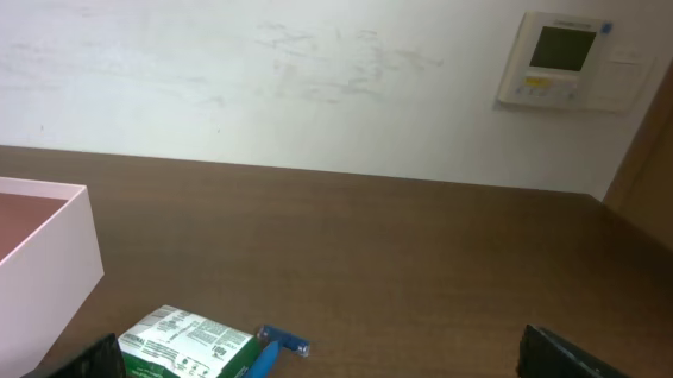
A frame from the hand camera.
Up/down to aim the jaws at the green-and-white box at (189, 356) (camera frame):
Down.
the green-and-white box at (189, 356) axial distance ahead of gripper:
11.5 centimeters.
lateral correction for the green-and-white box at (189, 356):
Left.
